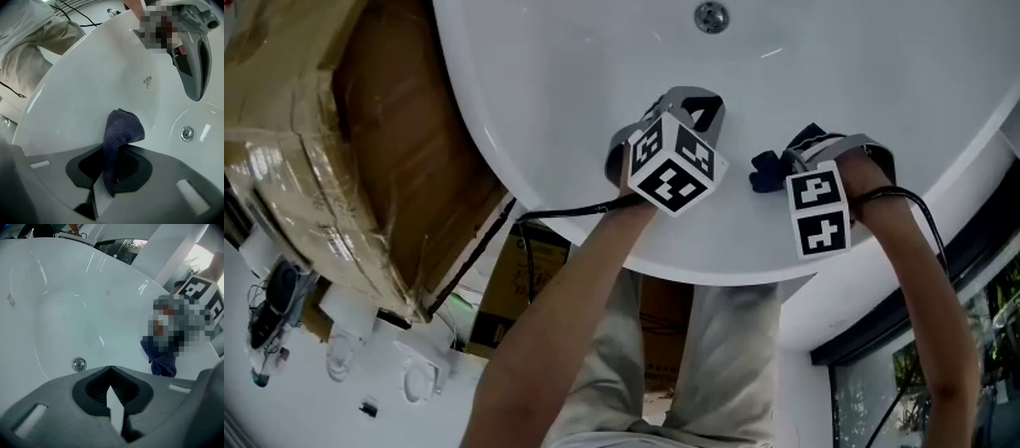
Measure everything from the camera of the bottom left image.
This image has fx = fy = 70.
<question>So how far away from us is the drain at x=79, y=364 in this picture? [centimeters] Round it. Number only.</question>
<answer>28</answer>
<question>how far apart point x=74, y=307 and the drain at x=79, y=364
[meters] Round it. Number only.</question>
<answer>0.42</answer>
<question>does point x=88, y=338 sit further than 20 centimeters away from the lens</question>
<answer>Yes</answer>
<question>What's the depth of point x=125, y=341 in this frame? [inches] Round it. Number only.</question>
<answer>13</answer>
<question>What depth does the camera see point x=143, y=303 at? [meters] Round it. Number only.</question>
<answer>0.27</answer>
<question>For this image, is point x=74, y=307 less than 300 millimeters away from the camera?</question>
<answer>No</answer>
